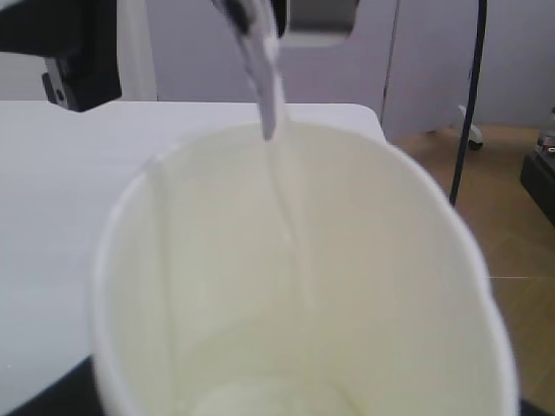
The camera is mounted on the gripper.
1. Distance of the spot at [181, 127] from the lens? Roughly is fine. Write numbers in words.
fifty centimetres
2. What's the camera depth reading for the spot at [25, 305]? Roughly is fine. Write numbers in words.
twenty-nine centimetres
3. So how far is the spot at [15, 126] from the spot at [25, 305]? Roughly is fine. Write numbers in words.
twenty-eight centimetres
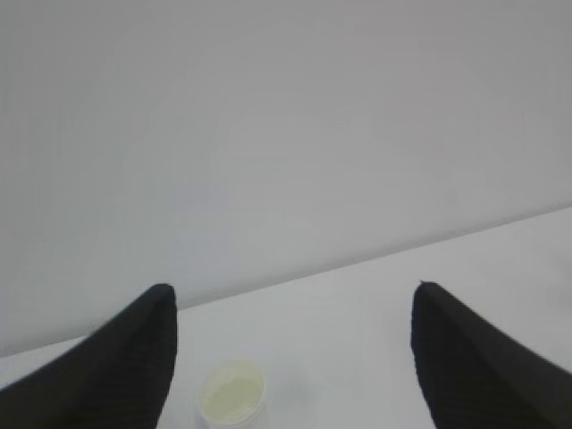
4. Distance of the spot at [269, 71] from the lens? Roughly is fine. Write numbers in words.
fifty-four centimetres
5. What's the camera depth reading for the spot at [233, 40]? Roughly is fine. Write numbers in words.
fifty-two centimetres
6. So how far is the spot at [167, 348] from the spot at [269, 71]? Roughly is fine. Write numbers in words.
forty-eight centimetres
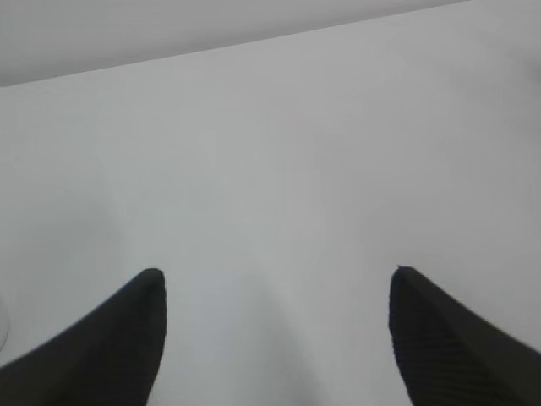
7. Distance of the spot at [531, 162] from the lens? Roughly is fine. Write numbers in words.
twenty-nine centimetres
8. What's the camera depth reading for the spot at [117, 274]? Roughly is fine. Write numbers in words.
twenty-two centimetres
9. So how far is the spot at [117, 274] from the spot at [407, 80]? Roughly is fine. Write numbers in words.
thirty centimetres
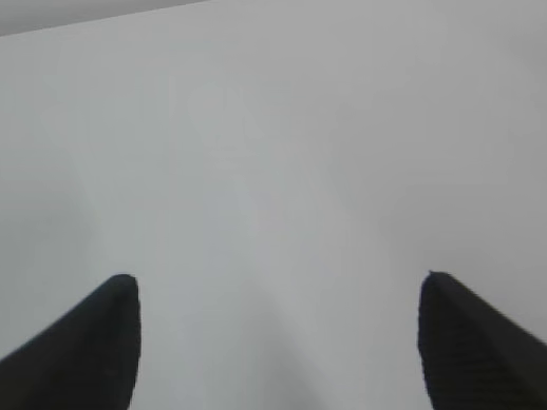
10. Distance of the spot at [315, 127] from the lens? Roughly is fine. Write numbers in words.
thirty centimetres
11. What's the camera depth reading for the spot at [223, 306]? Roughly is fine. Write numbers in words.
twenty-one centimetres
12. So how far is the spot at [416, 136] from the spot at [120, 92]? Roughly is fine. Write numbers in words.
eighteen centimetres
